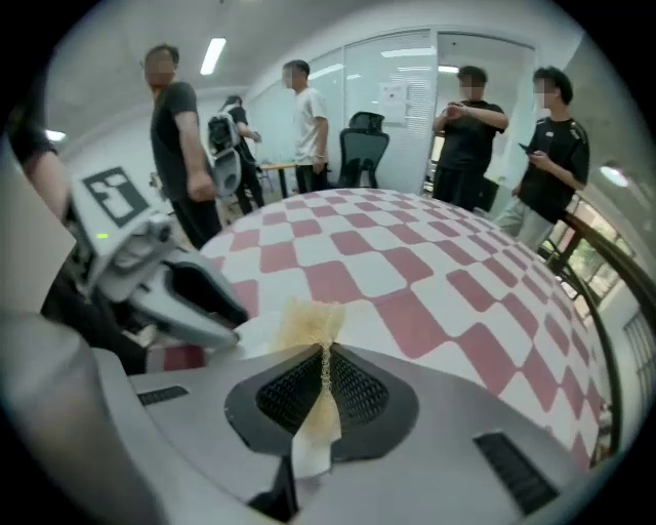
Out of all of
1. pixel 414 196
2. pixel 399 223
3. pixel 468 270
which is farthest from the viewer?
pixel 414 196

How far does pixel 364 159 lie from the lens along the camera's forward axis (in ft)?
4.291

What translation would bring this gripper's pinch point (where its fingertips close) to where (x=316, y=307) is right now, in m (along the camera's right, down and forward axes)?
(-0.002, -0.017, 0.018)

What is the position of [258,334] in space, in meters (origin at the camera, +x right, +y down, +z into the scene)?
(-0.075, 0.078, 0.152)

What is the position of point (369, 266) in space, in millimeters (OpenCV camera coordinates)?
(68, 4, 243)

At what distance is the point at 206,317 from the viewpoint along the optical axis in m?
0.113

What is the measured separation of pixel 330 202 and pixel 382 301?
0.379m

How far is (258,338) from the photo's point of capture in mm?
149

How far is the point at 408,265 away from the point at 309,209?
0.306 metres

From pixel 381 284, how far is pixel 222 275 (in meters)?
0.211

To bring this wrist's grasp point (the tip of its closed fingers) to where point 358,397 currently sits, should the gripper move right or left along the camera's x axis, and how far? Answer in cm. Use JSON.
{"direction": "right", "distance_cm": 2.5}

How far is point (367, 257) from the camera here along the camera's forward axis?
257 mm

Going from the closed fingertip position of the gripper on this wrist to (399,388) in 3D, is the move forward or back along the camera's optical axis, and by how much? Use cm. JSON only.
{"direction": "back", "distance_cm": 5.4}

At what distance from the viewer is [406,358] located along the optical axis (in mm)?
134

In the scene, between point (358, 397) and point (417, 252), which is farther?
point (417, 252)

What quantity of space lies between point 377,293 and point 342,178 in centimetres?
151.2

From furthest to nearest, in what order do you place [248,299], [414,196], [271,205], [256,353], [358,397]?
[414,196], [271,205], [248,299], [256,353], [358,397]

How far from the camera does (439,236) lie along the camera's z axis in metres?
0.322

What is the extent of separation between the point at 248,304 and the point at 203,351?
3.17 inches

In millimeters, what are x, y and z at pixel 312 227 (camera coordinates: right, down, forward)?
(-35, -83, 342)

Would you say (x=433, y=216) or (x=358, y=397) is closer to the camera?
(x=358, y=397)

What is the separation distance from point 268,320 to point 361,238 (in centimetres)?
22.9

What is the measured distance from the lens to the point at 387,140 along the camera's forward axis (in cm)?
118.8

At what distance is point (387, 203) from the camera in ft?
1.574

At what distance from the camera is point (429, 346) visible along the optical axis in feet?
0.462

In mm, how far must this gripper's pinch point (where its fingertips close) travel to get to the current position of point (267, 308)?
104

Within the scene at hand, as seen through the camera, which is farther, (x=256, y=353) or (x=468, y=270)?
(x=468, y=270)
